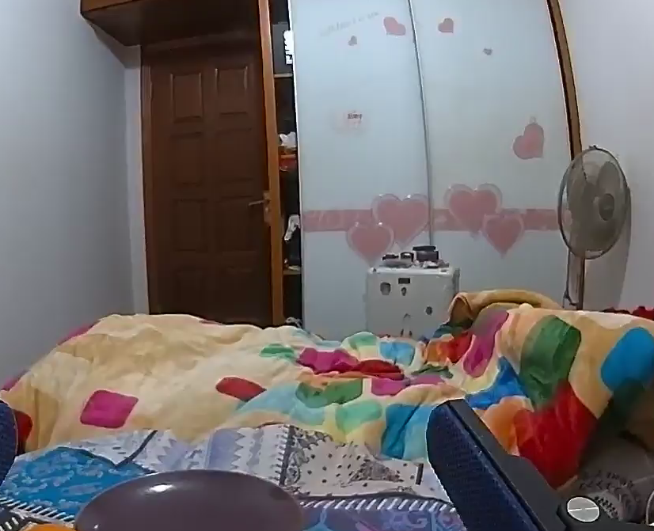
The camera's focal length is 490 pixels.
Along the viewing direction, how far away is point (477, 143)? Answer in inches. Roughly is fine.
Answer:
Maybe 87 inches.
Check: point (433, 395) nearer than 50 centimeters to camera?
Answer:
no
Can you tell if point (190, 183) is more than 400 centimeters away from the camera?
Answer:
no
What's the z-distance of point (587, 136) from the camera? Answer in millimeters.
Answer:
2096 millimeters or so.
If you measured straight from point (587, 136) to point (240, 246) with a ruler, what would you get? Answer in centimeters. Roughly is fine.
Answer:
Somewhere around 203 centimeters.
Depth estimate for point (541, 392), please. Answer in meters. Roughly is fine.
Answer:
Estimated at 0.75 meters.
